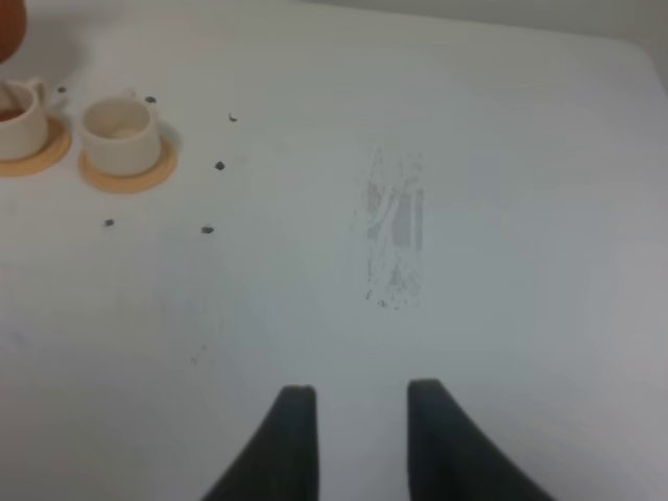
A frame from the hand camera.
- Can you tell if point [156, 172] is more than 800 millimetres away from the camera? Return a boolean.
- False
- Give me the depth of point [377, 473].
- 361 millimetres.
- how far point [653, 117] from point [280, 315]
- 421 millimetres.
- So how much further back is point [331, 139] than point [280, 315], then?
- 125 millimetres.
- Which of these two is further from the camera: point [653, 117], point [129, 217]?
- Point [653, 117].
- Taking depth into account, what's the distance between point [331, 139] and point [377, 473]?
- 294 millimetres.
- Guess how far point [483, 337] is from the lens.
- 427 millimetres.
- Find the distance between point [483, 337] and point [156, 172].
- 278 millimetres.
